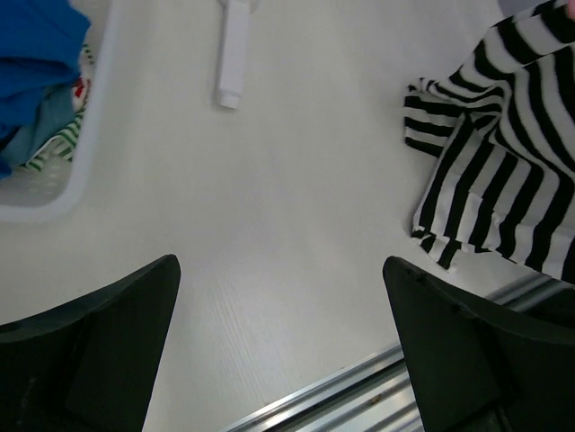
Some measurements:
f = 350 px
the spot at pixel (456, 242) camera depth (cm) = 53
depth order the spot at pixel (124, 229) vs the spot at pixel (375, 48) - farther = spot at pixel (375, 48)
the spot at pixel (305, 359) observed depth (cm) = 42
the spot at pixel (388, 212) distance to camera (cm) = 50
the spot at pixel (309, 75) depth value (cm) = 51
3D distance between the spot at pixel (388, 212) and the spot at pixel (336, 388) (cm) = 24
